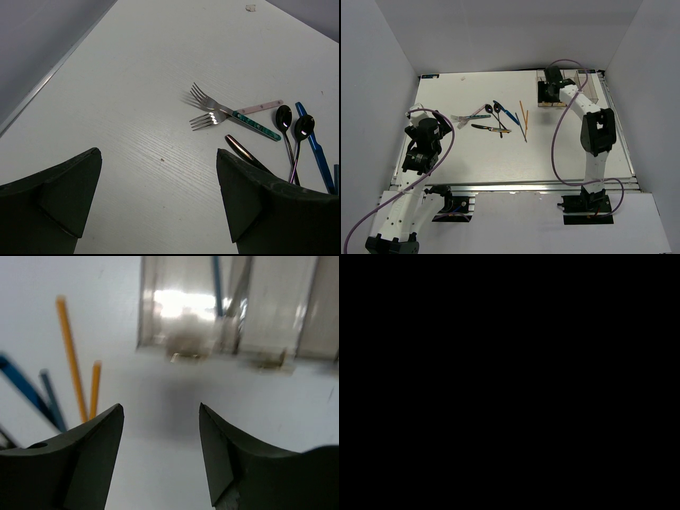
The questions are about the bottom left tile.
distance pixel [181, 401] and the thin blue utensil located at [216, 280]
Answer in cm.
About 13.4 cm
what is distance of the thin blue utensil located at [216, 280] to the camera
Answer in cm.
About 20.5 cm
How far away does pixel [62, 449] sit from the point where this was shot? Answer in cm.
About 6.7 cm
At what distance from the camera does pixel [181, 267] appear? Answer in cm.
About 20.4 cm
Depth of pixel [181, 401] from the viewer? Answer in cm.
About 24.3 cm
Estimate the distance from the camera to pixel [143, 328]. Answer in cm.
About 22.3 cm
does pixel [246, 487] sit further than 3 cm away from the lens
Yes
Taking 48 cm as the threshold, is pixel [229, 310] beyond it from the camera?
No
